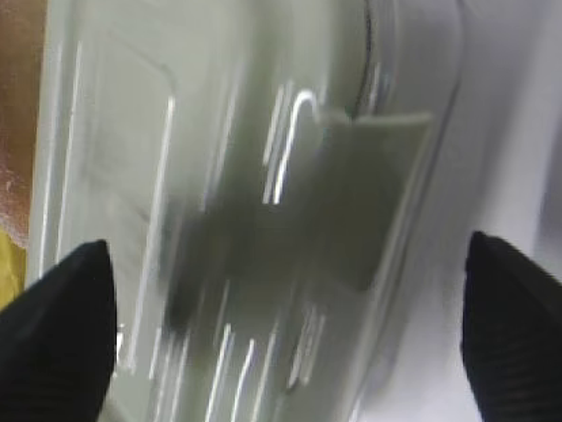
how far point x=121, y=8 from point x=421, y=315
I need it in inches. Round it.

4 inches.

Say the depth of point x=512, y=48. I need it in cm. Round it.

13 centimeters.

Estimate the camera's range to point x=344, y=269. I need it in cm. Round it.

11 centimeters.

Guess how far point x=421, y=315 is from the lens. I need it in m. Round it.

0.16 meters.

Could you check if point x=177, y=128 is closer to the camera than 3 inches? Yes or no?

No.

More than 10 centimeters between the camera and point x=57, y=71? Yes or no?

Yes.

